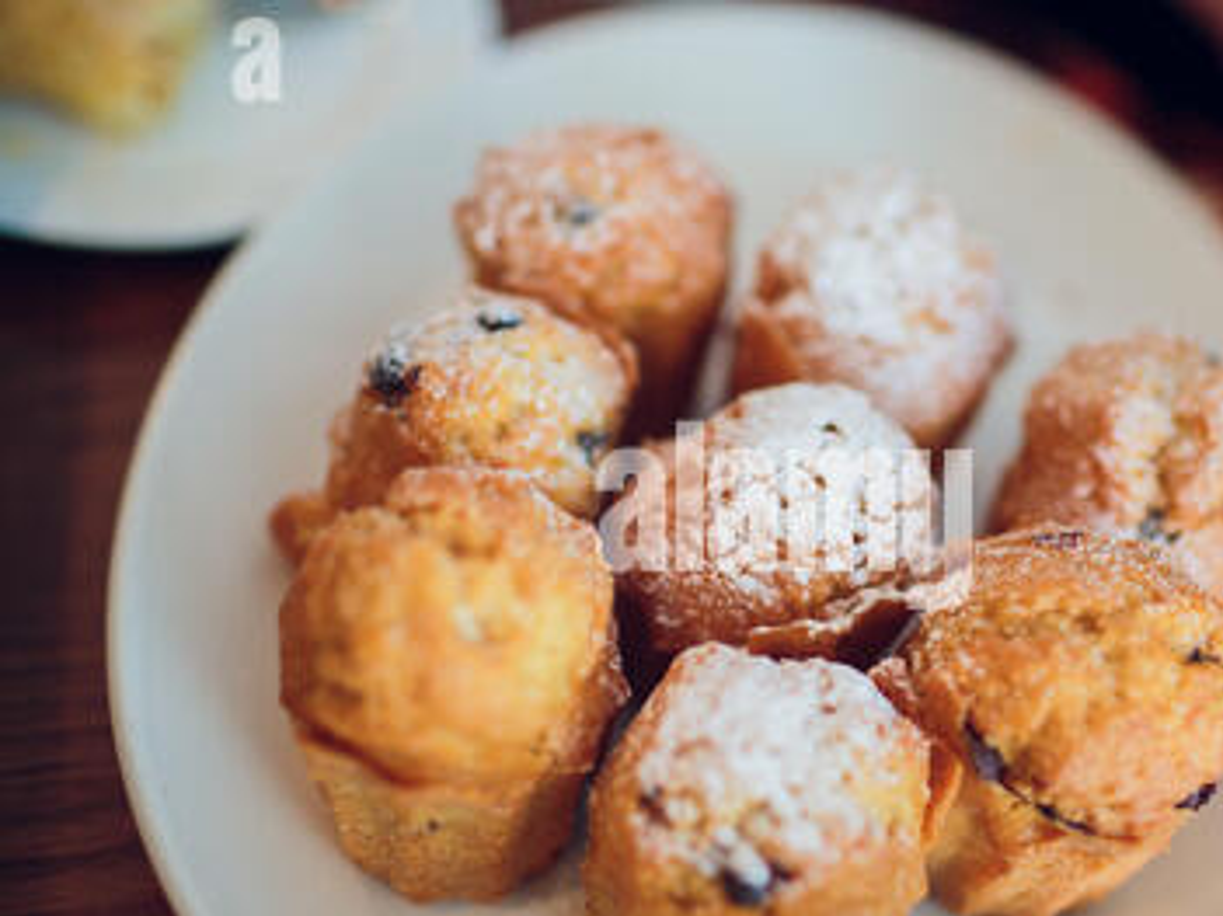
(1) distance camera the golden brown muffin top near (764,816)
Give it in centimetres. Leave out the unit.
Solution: 30.1
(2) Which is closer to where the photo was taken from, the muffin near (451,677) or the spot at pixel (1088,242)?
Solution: muffin near (451,677)
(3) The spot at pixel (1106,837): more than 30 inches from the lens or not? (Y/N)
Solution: N
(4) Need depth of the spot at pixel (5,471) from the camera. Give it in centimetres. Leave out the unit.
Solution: 39.6
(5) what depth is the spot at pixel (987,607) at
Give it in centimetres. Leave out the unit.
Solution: 32.6
